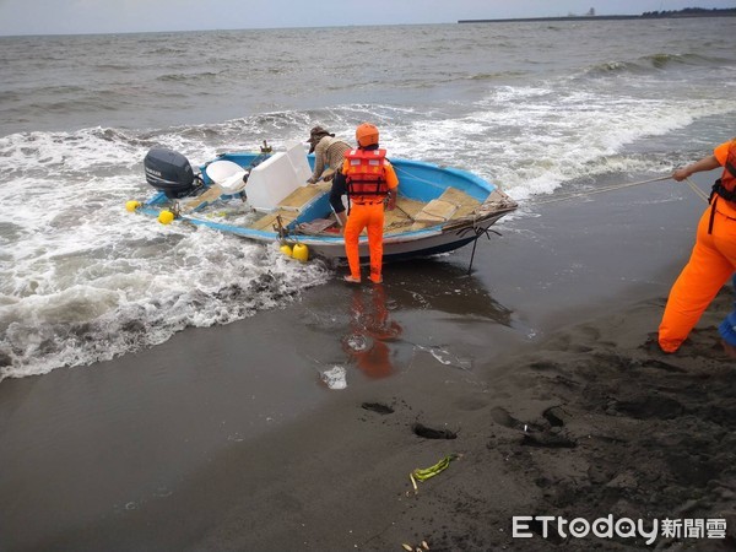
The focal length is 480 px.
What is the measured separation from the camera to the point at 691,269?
4.02 m

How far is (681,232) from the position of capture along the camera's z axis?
287 inches

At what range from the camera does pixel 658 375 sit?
3.86 meters

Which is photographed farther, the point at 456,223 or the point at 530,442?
the point at 456,223

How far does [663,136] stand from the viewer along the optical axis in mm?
13203

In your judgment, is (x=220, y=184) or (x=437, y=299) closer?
(x=437, y=299)

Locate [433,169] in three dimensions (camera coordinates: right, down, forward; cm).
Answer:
(103, -167, 755)

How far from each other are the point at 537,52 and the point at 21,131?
36.5 meters

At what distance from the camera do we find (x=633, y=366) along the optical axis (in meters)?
4.07

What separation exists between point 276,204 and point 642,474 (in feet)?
20.2

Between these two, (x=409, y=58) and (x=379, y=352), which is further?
(x=409, y=58)

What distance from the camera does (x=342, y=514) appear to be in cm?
304

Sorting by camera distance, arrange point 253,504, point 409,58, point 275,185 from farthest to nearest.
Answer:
point 409,58 > point 275,185 > point 253,504

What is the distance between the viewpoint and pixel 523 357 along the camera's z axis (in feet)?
15.0

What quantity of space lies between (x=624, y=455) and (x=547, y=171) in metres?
8.20

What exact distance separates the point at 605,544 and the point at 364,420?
6.42ft

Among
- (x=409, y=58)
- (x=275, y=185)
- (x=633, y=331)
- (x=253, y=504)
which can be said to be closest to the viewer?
(x=253, y=504)

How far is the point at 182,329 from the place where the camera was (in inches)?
215

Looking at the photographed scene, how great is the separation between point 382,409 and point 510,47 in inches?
1843

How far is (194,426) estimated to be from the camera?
4.03m

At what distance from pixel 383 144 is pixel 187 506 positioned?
11122 mm

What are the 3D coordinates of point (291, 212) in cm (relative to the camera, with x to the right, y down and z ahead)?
(-119, -98, 742)

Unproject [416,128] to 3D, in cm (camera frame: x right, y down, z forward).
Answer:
(151, -462, 1497)
